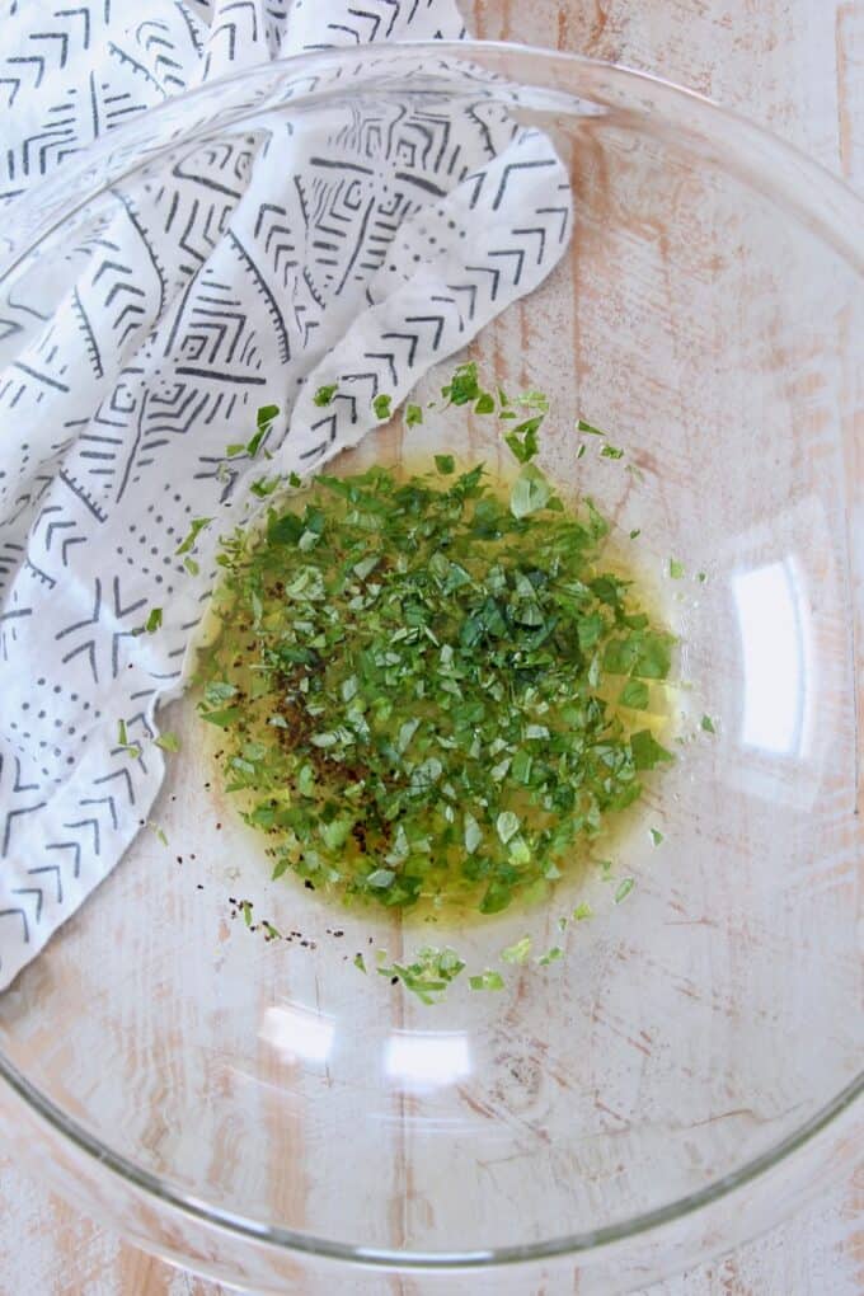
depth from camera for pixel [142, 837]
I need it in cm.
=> 43.3
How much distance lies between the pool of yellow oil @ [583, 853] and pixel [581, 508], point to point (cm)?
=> 8.1
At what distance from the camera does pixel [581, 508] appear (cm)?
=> 44.9
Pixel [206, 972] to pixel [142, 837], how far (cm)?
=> 3.4
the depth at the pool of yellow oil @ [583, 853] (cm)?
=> 44.0
